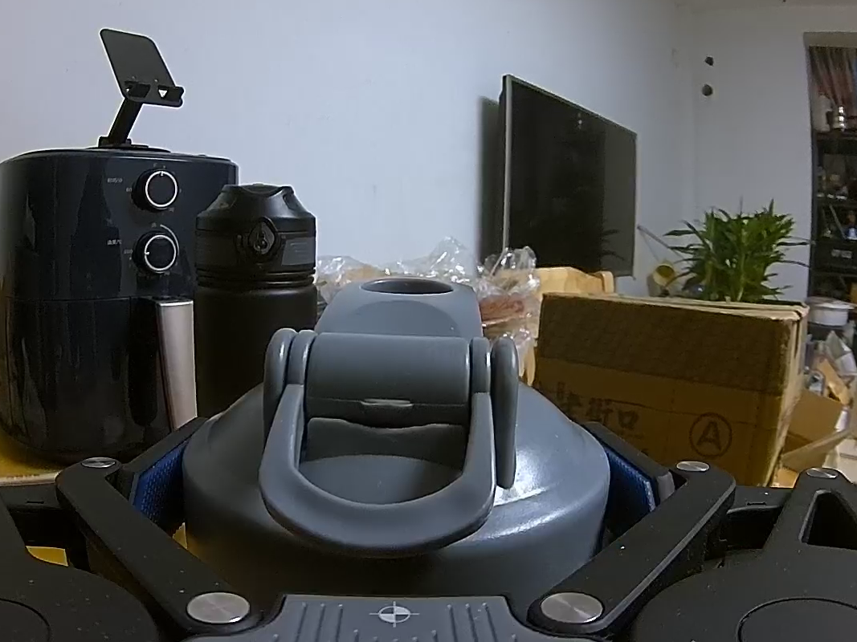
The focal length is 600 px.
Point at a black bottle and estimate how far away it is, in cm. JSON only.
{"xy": [257, 240], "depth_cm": 31.1}
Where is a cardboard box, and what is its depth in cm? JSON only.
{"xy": [685, 377], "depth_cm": 45.4}
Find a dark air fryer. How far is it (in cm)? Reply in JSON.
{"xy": [91, 233], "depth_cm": 47.4}
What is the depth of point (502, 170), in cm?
164.3
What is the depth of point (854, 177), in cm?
247.0
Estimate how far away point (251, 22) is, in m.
1.049
